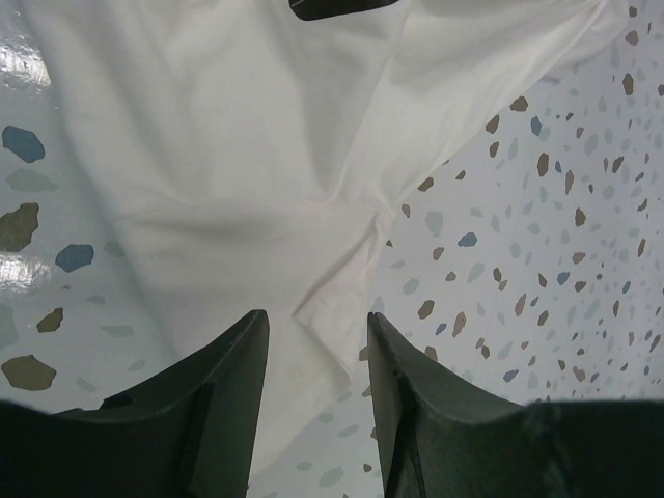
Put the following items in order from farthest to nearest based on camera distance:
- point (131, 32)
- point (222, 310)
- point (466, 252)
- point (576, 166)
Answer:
point (576, 166), point (466, 252), point (222, 310), point (131, 32)

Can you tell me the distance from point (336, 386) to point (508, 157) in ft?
0.69

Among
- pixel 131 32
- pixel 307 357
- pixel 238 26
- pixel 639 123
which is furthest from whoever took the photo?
pixel 639 123

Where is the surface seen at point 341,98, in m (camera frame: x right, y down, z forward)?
(0.002, -0.088, 0.230)

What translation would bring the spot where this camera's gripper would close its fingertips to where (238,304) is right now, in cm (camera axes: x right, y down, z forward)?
(-4.8, 0.5, 7.8)

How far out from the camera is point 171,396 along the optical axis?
0.07 metres

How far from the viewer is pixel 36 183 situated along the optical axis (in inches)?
6.75

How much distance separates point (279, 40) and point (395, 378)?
188 mm

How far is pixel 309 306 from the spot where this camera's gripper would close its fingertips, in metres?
0.10

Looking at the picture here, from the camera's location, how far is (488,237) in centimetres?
31.3

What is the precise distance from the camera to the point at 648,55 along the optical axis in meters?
0.37

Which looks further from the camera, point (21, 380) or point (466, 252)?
point (466, 252)

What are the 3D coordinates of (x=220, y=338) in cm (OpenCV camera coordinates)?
(-3.3, 2.4, 11.2)

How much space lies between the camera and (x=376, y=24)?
0.628ft

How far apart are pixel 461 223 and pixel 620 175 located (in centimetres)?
20.9

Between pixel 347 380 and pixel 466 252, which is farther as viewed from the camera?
pixel 466 252

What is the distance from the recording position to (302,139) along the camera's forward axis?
0.737 ft

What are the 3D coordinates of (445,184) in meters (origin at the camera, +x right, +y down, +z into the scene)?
(0.075, -0.048, 0.282)

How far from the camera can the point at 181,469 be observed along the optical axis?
0.06 metres

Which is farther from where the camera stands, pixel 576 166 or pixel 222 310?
pixel 576 166

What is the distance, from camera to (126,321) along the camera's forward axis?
0.20 m

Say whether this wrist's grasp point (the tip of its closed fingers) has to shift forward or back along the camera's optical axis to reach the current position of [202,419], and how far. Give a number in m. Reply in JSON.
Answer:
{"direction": "back", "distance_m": 0.075}

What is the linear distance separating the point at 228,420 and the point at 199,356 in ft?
0.06

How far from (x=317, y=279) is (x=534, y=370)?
257mm

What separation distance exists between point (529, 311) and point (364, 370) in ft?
0.57

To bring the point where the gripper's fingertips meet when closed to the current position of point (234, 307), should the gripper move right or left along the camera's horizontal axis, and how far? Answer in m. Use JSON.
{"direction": "left", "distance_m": 0.050}

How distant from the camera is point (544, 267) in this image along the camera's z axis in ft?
1.17
